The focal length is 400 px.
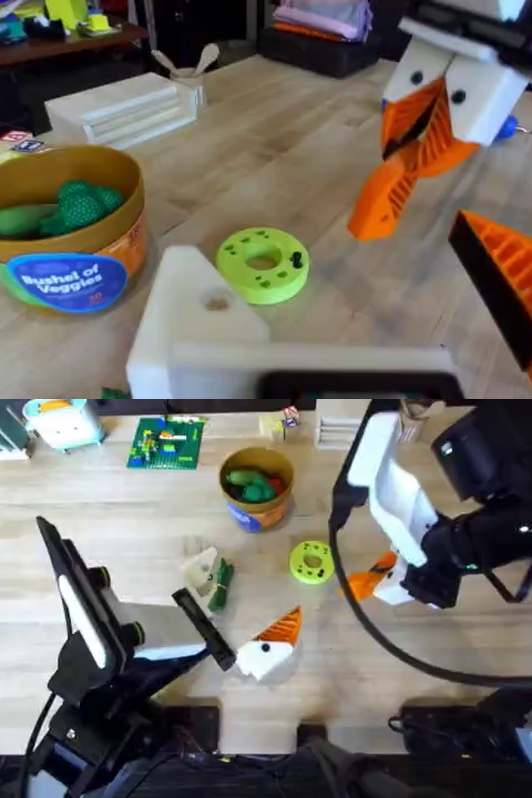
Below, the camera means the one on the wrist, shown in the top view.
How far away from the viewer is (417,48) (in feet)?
0.980

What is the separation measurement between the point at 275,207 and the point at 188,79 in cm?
30.9

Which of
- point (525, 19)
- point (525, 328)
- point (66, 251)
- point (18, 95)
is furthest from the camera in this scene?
point (18, 95)

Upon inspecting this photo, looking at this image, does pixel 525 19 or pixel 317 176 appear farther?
pixel 317 176

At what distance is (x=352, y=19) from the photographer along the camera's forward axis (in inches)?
31.72

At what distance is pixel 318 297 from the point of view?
1.211 ft

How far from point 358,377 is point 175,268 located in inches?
2.50

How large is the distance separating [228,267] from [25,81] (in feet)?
9.578

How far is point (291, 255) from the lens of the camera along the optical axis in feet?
1.257

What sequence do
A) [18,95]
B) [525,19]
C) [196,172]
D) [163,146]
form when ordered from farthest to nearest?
[18,95] > [163,146] > [196,172] > [525,19]

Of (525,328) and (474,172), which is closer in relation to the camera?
(525,328)

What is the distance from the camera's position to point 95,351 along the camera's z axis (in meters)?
0.318

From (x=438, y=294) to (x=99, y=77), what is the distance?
2924 mm

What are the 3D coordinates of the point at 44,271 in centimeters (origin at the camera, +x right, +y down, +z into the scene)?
(-16.0, 5.2, 29.2)

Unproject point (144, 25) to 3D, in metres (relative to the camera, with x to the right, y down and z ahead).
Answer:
(-0.854, -1.220, 2.856)

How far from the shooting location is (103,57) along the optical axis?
3.119m

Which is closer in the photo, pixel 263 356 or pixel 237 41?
pixel 263 356

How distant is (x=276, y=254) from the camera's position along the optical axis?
0.394m

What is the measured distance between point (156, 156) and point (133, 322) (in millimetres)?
282

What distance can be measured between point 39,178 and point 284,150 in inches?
12.72

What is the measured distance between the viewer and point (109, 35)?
5.044ft

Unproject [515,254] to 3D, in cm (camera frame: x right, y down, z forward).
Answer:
(8.4, 1.9, 13.6)

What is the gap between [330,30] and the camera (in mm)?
829
